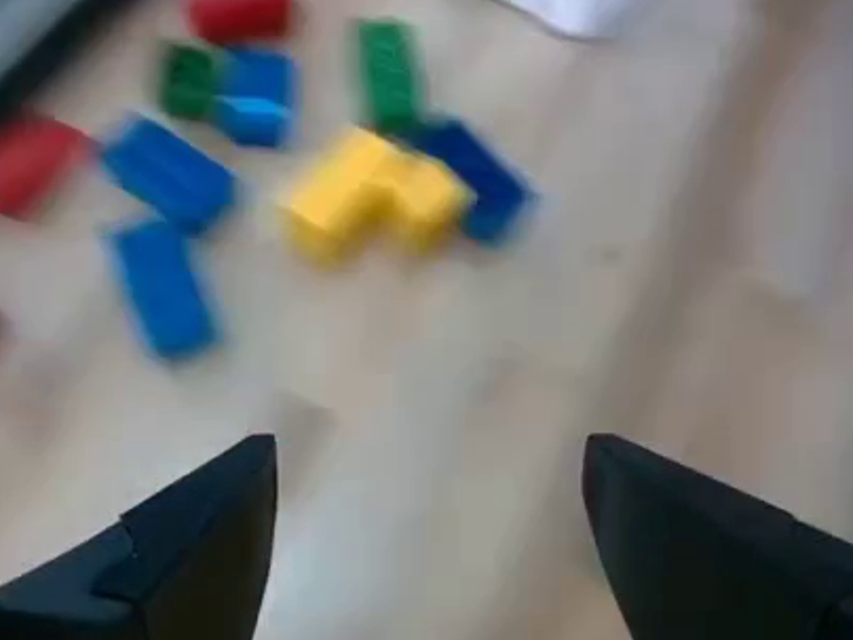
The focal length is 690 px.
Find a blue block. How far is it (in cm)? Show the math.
Pixel: (182, 182)
Endpoints: (117, 138), (223, 212)
Span in pixels = sqrt((223 - 117)^2 + (212 - 138)^2) = 129 px
Physical span: about 6.3 cm
Depth = focal length * physical span / span in pixels = 690 * 6.3 / 129 = 33.7 cm
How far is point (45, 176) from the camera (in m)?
0.330
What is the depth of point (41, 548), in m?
0.276
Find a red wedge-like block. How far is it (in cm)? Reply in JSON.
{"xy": [13, 161], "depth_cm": 32.2}
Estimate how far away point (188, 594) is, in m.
0.070
